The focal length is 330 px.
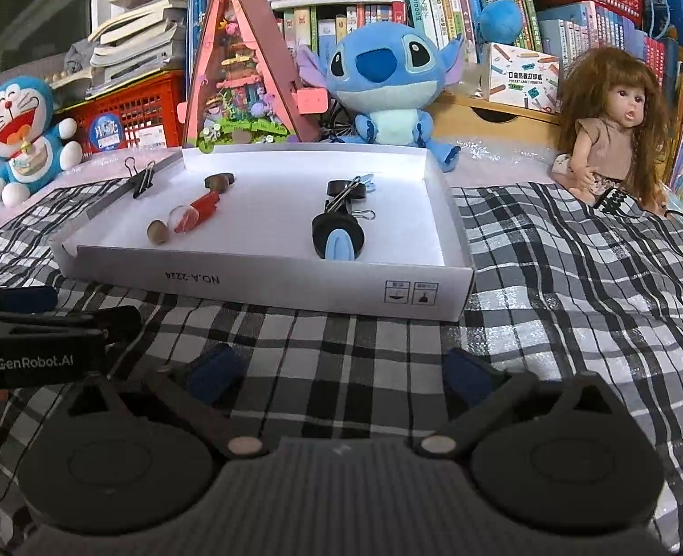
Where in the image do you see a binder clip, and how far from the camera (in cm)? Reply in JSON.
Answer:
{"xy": [141, 179], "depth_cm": 29.3}

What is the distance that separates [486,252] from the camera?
0.735 feet

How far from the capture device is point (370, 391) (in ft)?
0.466

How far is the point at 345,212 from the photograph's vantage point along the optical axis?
0.825 feet

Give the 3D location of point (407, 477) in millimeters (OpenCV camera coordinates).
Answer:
(11, 34, 48)

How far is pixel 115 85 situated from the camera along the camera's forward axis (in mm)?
404

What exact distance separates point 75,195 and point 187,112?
208 millimetres

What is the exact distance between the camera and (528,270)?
0.199 m

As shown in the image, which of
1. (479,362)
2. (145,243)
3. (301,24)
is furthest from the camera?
(301,24)

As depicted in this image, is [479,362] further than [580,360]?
No

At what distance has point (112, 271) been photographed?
0.189m

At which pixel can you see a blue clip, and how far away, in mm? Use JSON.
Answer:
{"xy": [338, 249], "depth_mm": 204}

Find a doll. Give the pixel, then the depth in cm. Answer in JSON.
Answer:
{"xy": [609, 128], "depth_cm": 30.3}

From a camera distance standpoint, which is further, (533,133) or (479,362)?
(533,133)

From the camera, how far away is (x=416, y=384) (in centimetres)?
14.6

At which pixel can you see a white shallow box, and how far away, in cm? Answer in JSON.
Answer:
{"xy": [274, 284], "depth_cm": 17.2}

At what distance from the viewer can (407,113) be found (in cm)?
35.8

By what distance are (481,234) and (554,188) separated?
0.163m

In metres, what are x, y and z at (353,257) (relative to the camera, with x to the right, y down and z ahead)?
(0.007, -0.013, 0.205)

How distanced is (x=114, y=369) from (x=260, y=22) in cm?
40.5

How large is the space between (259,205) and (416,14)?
1.302 ft
